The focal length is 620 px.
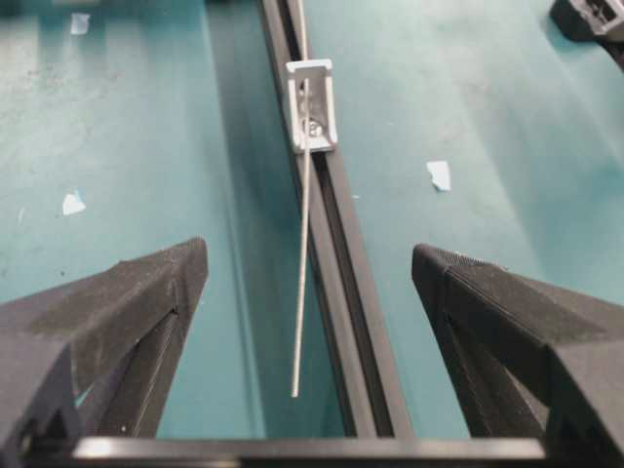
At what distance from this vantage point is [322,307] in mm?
243

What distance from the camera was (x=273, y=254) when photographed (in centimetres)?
28.2

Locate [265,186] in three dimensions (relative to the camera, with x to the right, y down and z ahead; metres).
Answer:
(-0.018, -0.021, 0.302)

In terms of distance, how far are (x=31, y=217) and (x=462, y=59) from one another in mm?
250

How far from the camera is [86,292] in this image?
11.2 cm

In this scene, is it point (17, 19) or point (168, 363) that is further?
point (17, 19)

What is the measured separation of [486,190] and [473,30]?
12.1 centimetres

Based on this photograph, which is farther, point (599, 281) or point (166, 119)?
point (166, 119)

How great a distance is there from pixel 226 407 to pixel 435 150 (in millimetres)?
169

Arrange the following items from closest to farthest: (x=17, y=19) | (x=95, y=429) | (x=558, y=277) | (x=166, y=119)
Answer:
(x=95, y=429) → (x=558, y=277) → (x=166, y=119) → (x=17, y=19)

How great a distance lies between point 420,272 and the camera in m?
0.164

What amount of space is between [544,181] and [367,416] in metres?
0.173

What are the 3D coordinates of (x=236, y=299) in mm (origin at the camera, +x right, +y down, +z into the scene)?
(-28, 30, 269)

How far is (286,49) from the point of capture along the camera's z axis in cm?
30.4

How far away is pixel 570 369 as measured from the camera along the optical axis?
9.2 cm

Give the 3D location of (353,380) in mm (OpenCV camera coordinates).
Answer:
(18, 53, 217)

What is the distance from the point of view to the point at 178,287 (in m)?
0.139

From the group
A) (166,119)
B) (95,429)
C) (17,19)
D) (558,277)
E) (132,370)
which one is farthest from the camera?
(17,19)

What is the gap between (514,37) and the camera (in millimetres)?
377

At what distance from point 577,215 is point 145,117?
224mm

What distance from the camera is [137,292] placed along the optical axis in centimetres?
11.4

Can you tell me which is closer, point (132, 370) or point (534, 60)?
point (132, 370)

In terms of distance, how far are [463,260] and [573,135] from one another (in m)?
0.232
